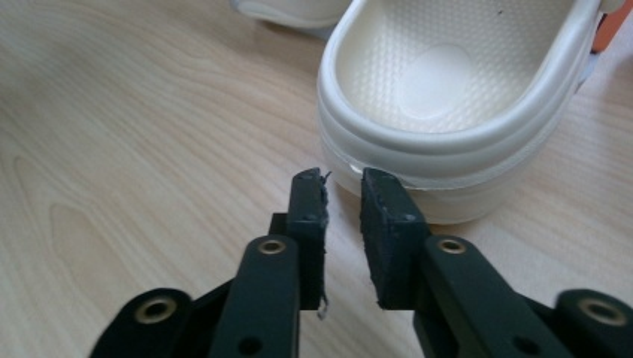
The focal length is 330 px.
How far back from the lens is the point at (42, 36)?
(A) 47.6 centimeters (B) 27.9 centimeters

B

What's the depth of the point at (553, 273) in this frame?
(A) 12.4 centimeters (B) 6.0 centimeters

A

Give me the depth of the point at (512, 164).
(A) 23.9 centimeters (B) 5.5 centimeters (C) 11.4 centimeters

C

Which is the far one, the point at (353, 136) or the point at (338, 276)?
(A) the point at (338, 276) (B) the point at (353, 136)

A

